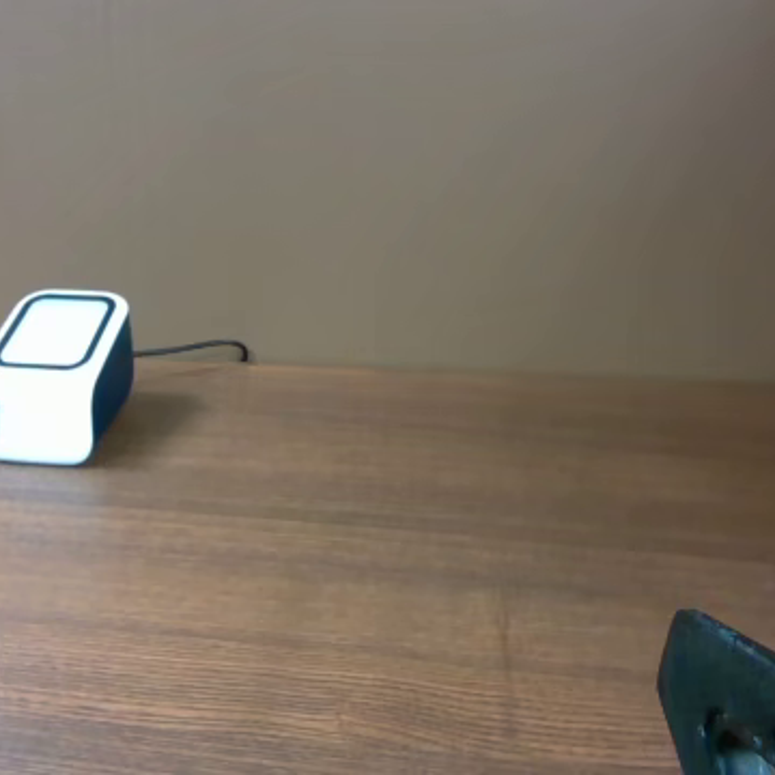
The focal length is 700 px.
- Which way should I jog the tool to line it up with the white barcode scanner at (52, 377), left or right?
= left
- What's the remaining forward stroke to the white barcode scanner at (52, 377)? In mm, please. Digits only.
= 348
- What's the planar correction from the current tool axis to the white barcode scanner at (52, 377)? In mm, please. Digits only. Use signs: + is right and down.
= -182, 116
